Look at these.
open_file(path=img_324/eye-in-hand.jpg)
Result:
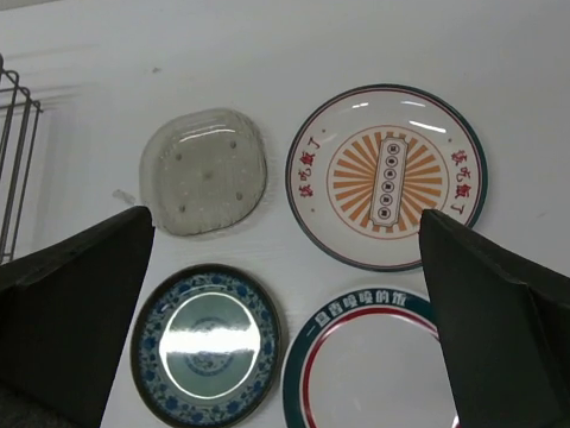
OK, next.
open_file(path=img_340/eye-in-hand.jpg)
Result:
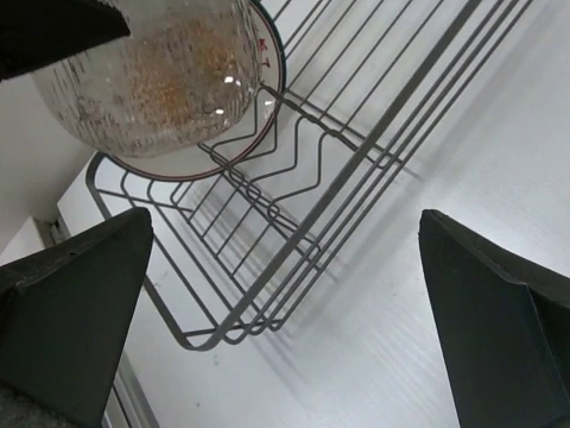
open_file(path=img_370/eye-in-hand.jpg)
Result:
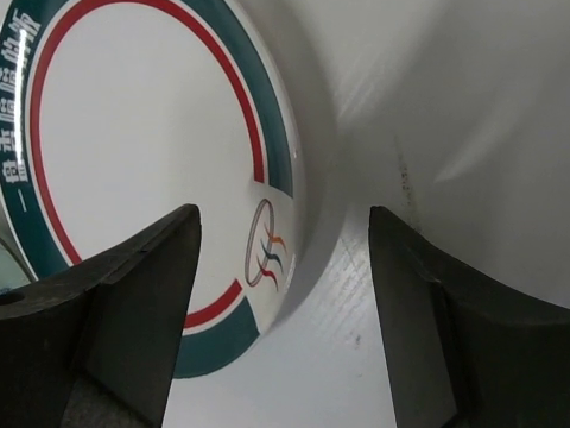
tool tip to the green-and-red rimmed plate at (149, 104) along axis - 5.4 cm
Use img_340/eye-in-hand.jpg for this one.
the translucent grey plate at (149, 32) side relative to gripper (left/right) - left
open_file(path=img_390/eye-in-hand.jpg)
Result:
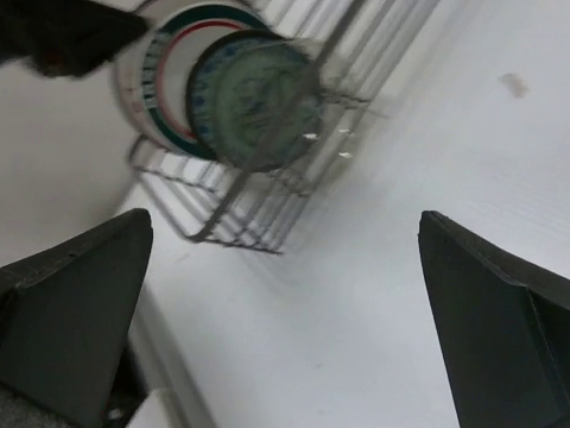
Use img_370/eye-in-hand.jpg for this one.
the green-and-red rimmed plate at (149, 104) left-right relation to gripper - left
